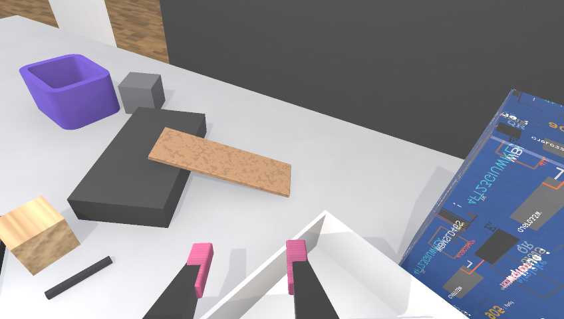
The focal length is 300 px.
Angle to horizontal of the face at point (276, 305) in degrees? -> 0°
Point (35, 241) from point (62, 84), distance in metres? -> 0.228 m
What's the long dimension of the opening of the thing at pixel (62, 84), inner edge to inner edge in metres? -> 0.061 m
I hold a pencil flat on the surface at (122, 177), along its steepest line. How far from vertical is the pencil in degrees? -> 90°
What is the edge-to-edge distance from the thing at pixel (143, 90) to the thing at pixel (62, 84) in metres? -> 0.009 m
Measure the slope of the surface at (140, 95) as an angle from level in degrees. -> 90°
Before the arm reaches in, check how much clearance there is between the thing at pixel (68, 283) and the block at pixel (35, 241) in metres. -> 0.019 m
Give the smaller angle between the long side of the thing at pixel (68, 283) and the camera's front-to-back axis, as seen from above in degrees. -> 42°
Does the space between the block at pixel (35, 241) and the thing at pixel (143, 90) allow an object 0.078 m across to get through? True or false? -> true
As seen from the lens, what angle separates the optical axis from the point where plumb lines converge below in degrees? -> 49°
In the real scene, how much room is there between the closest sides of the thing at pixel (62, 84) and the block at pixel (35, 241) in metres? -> 0.121 m
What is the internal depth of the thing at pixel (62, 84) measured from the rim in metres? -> 0.036 m
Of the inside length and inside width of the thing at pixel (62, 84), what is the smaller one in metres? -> 0.048 m
